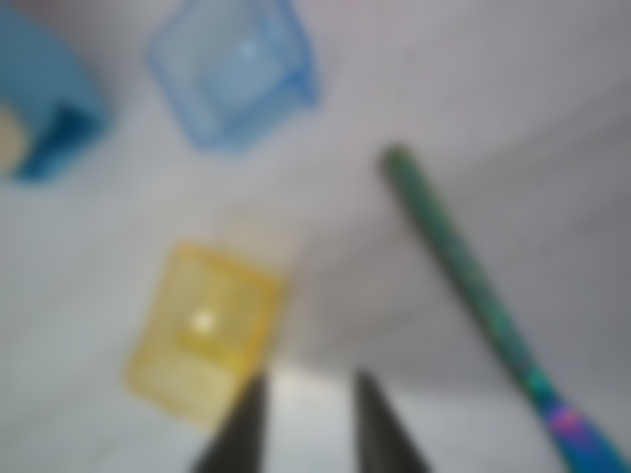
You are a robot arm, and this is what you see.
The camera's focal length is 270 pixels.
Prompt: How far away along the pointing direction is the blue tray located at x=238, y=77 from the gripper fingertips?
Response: Approximately 8.9 centimeters.

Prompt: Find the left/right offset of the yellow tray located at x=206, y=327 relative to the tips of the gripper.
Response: It's 5.5 centimeters to the left.

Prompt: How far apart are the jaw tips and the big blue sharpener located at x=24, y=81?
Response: 15.5 centimeters, roughly.

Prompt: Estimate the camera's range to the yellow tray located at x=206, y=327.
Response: I'd say 13.8 centimeters.

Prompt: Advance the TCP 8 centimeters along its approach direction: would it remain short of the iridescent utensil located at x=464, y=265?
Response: no

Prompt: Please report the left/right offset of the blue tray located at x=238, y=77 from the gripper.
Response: Should be 3.8 centimeters to the left.

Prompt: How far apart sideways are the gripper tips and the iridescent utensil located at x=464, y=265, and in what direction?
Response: Just about 6.5 centimeters to the right.

